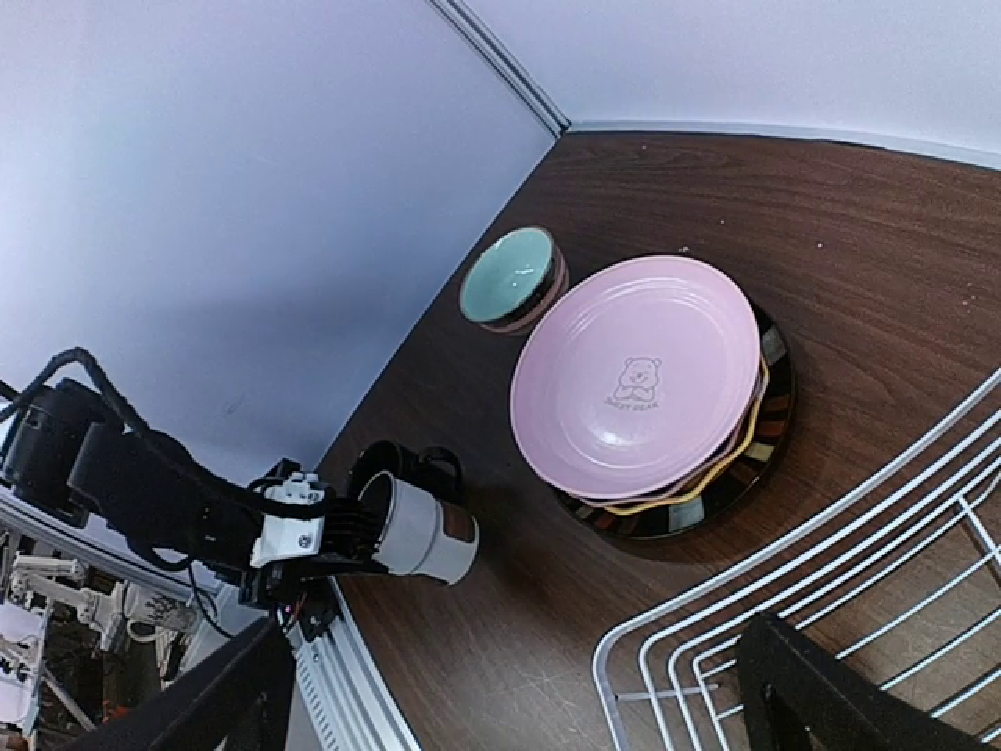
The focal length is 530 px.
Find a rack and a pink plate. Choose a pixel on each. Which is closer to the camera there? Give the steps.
Rack: at (887, 578), depth ≈ 24.9 cm
Pink plate: at (637, 371), depth ≈ 39.4 cm
Comparison: 24.9 < 39.4
Closer: rack
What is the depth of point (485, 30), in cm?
69.5
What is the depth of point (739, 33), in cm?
42.5
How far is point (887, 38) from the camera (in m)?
0.307
